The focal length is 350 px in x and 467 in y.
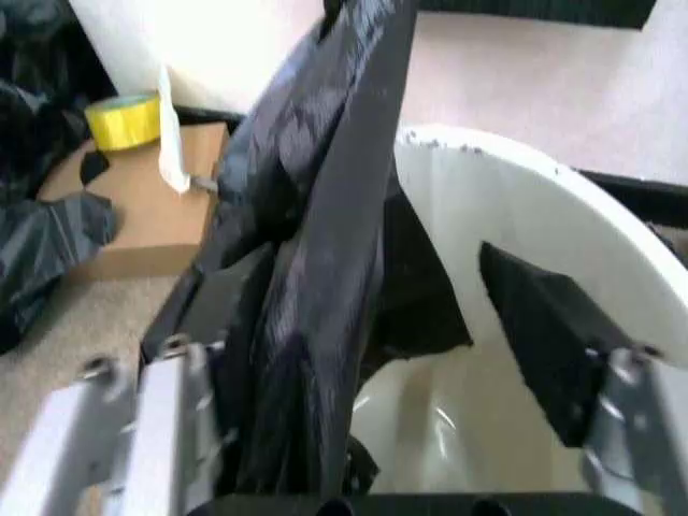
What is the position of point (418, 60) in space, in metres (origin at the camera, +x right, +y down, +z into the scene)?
(0.101, -0.192, 0.450)

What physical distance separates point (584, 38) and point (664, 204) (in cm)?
22.2

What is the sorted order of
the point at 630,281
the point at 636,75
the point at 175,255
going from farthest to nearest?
the point at 175,255, the point at 636,75, the point at 630,281

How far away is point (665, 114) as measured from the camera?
15.80 inches

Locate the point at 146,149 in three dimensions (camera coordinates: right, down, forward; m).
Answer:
(-0.319, -0.135, 0.572)

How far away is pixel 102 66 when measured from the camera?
2.036 ft

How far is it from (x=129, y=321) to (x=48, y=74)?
0.326 meters

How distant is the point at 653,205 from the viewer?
46.4cm

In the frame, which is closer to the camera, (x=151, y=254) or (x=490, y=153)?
(x=490, y=153)

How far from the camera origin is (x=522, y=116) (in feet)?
1.489

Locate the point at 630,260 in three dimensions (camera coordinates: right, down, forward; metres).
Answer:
(0.147, 0.001, 0.176)

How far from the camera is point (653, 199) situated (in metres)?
0.461

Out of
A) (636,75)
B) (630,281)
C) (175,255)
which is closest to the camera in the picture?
(630,281)

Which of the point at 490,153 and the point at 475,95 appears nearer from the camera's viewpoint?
the point at 490,153

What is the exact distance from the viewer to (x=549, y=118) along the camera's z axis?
0.444 metres

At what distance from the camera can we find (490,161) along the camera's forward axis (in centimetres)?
21.2

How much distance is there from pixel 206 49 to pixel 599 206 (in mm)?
539

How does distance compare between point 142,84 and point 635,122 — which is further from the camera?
point 142,84

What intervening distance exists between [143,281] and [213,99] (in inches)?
9.96

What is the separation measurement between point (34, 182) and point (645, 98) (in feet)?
2.784

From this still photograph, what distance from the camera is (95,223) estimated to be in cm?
49.5

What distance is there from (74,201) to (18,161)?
11.8 cm

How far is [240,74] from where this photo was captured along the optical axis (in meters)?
0.547
